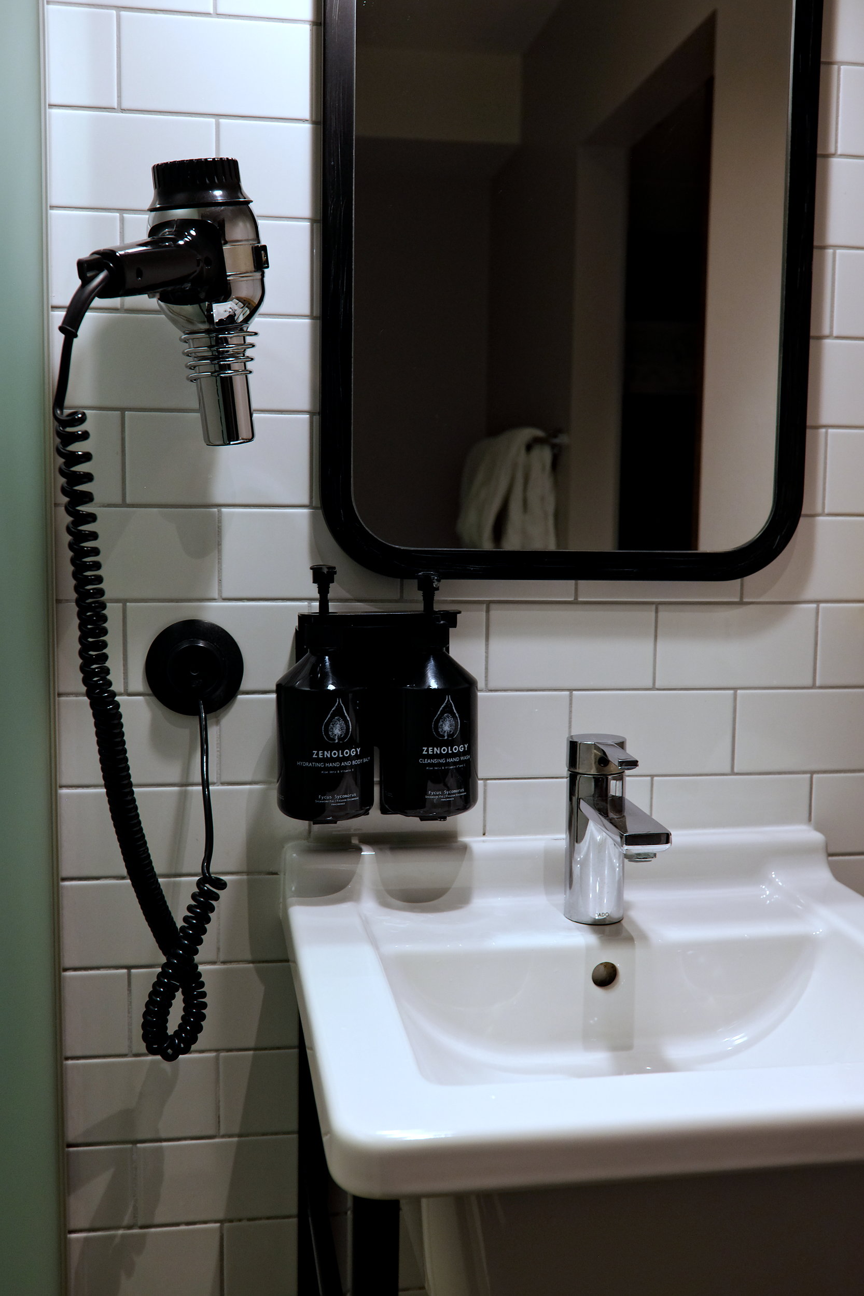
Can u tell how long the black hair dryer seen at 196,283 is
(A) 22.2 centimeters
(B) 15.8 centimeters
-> (A)
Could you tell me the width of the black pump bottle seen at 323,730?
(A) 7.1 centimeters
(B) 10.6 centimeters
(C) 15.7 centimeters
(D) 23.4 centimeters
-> (A)
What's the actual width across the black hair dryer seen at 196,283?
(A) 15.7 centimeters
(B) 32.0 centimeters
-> (A)
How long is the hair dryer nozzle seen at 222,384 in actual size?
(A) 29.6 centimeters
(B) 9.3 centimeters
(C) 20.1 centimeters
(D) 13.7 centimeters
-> (B)
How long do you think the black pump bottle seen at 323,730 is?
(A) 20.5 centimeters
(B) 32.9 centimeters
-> (A)
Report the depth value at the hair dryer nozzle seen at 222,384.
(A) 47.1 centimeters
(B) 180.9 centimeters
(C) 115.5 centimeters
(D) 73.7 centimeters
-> (C)
